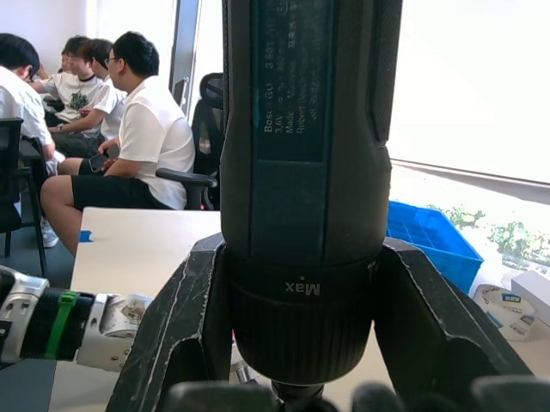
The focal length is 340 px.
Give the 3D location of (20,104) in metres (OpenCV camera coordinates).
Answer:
(-1.048, -0.404, 1.367)

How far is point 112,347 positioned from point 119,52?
1.448 m

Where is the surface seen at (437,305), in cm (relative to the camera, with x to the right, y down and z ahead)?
(3.0, 1.9, 6.2)

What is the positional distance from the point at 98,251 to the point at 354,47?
1.871 feet

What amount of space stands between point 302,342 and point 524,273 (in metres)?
0.618

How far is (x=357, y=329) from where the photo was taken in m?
0.081

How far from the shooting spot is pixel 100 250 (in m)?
0.539

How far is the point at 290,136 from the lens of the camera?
2.53 inches

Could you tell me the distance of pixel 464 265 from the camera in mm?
574

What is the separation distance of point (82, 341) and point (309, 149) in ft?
0.986

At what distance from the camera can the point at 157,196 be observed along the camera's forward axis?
1388mm

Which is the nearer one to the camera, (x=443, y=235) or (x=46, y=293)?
(x=46, y=293)

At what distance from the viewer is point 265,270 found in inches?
2.85

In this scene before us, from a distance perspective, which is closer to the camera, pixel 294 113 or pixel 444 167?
pixel 294 113

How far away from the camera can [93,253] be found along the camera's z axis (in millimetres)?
526

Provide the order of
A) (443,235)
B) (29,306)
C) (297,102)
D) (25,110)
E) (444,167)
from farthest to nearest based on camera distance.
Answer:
(25,110), (444,167), (443,235), (29,306), (297,102)

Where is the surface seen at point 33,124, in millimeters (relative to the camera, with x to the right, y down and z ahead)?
(-1034, -336, 1422)

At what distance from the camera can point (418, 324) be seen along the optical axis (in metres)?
0.064

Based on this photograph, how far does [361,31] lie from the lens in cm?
6.0

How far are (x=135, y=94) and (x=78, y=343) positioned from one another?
131.2 centimetres

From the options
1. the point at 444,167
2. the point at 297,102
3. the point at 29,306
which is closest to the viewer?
the point at 297,102

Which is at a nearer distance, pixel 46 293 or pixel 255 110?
pixel 255 110

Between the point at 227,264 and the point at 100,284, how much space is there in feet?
1.490
